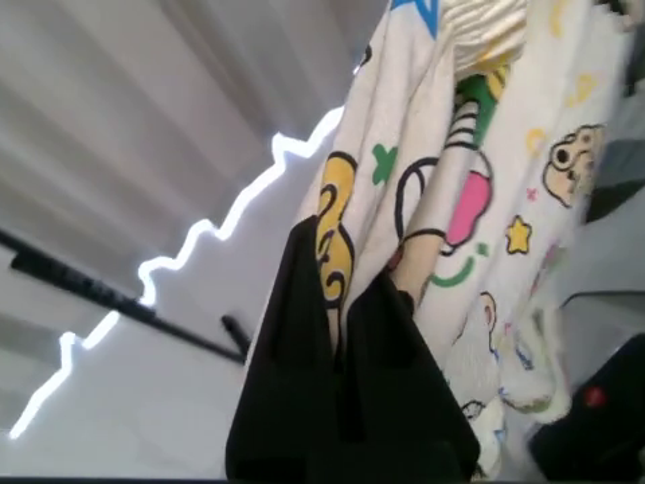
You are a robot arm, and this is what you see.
The z-distance from the camera to the spot at pixel (589, 277) is one hundred three centimetres.
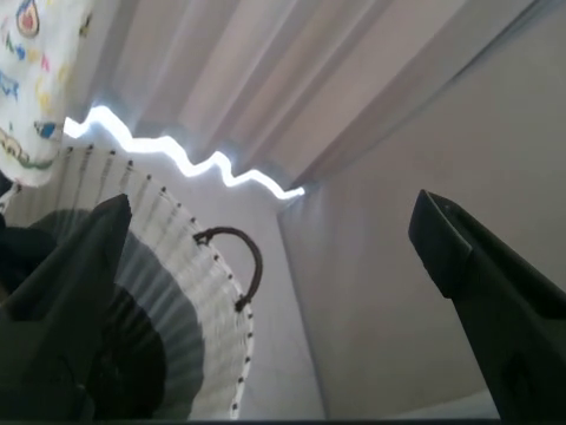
The z-distance from the camera to the spot at pixel (235, 38) is one hundred one centimetres.
